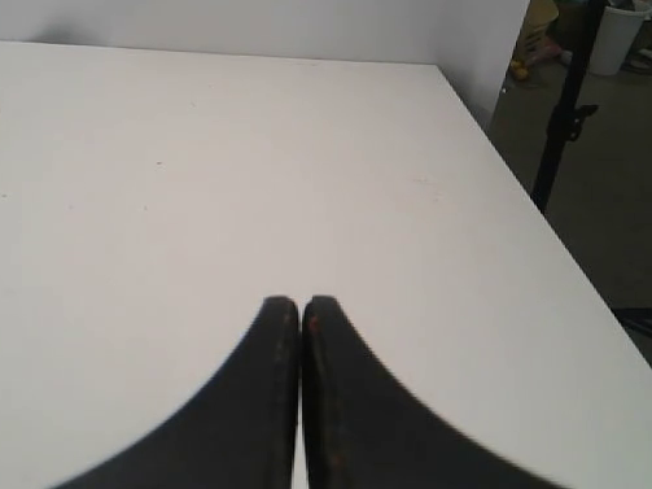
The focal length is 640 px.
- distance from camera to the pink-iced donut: No pink-iced donut visible
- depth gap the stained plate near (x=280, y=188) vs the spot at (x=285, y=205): Not in the image
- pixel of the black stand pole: (x=572, y=81)
